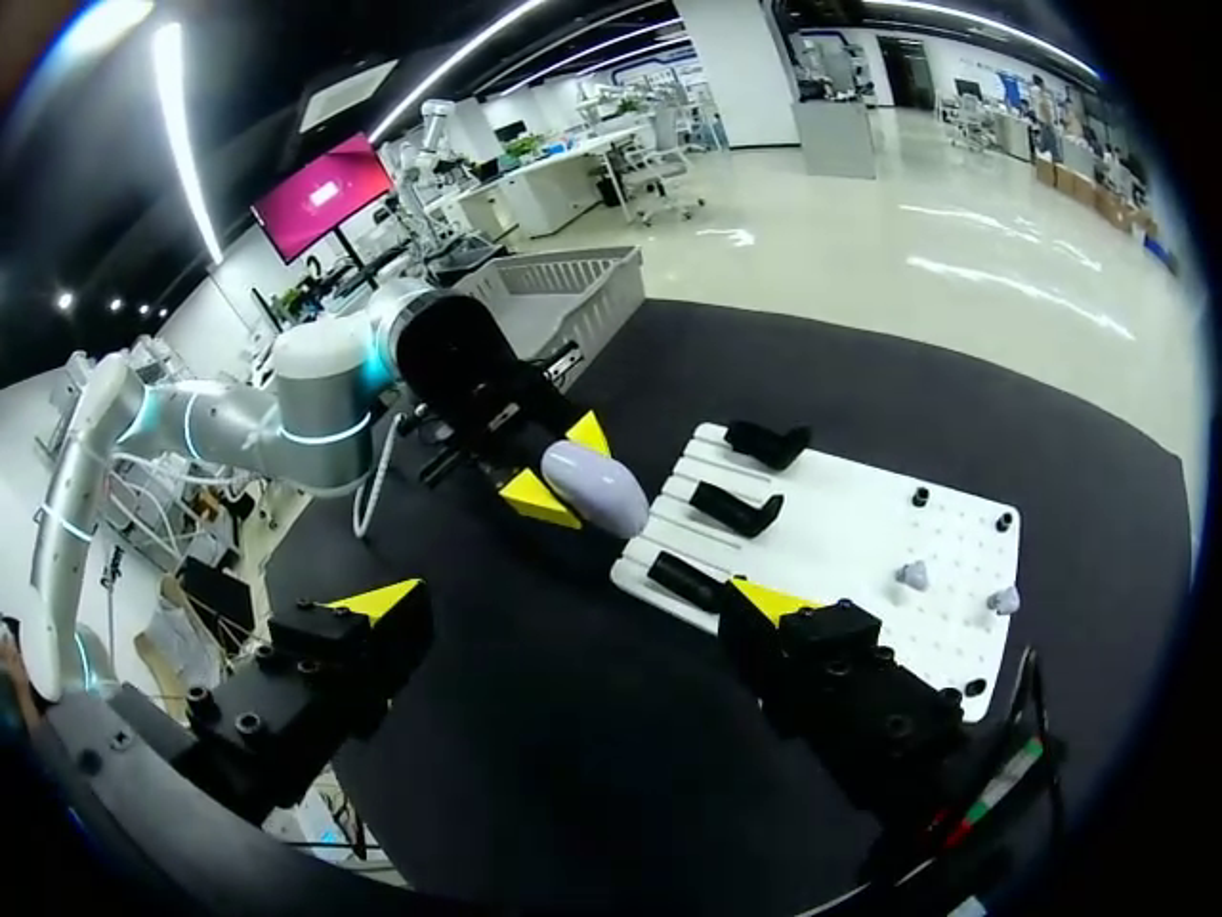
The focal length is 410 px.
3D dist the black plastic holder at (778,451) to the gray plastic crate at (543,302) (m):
0.493
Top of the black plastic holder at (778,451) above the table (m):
0.038
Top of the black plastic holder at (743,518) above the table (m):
0.040
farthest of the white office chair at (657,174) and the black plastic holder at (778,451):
white office chair
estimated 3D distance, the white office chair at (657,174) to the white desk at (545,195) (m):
1.210
